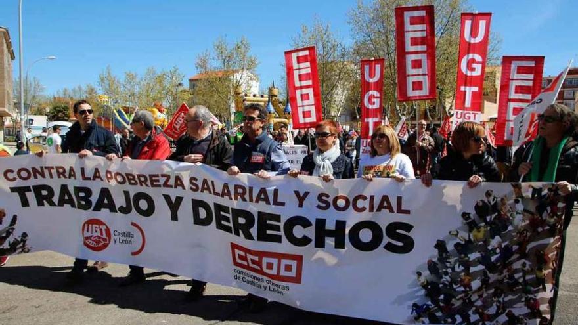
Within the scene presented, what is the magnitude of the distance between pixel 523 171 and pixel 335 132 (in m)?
1.68

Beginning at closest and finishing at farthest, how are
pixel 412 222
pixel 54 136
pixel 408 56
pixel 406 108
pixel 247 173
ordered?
pixel 412 222 → pixel 247 173 → pixel 408 56 → pixel 54 136 → pixel 406 108

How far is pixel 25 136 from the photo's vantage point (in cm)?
2528

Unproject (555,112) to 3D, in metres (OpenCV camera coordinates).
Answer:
(2.17, -0.41, 3.67)

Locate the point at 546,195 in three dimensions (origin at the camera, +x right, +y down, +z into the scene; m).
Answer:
(1.94, 0.25, 3.38)

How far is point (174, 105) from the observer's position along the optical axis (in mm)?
58062

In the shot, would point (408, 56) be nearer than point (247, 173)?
No

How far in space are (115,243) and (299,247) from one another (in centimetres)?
211

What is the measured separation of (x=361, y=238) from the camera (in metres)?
3.80

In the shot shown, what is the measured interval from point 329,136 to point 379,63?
5.53 metres

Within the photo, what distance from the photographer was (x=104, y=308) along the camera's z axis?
427 cm

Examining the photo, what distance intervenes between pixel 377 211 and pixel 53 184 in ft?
11.8

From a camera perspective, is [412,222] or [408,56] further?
[408,56]

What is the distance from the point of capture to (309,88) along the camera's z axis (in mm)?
7445

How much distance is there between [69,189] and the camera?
16.3 ft

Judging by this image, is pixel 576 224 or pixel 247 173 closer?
pixel 247 173

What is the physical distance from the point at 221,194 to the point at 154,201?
84 cm

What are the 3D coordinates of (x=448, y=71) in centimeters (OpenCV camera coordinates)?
(1131, -644, 3192)

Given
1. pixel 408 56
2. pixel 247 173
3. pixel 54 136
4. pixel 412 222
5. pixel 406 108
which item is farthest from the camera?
pixel 406 108

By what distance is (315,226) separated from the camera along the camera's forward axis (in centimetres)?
392

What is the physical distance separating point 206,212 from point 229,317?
100 centimetres

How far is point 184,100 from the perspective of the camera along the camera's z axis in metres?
64.9

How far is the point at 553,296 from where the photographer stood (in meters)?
3.42
